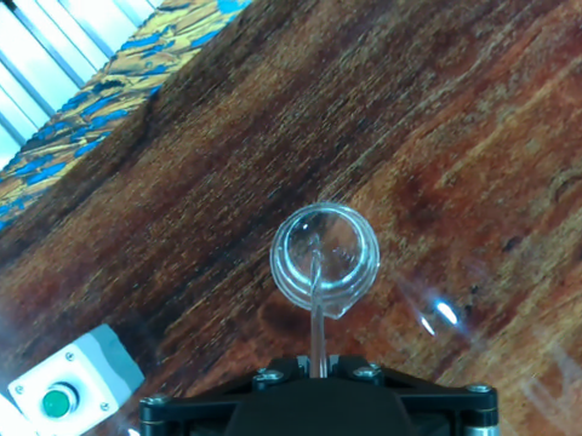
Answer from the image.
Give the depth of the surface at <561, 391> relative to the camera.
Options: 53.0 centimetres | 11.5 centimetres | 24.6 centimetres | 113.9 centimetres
53.0 centimetres
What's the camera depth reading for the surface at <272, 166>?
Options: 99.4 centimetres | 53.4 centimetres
53.4 centimetres
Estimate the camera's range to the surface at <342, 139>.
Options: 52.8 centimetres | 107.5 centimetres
52.8 centimetres
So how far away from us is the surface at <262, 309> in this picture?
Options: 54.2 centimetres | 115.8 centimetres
54.2 centimetres
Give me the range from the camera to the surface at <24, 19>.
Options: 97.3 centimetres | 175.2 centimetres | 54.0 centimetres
54.0 centimetres
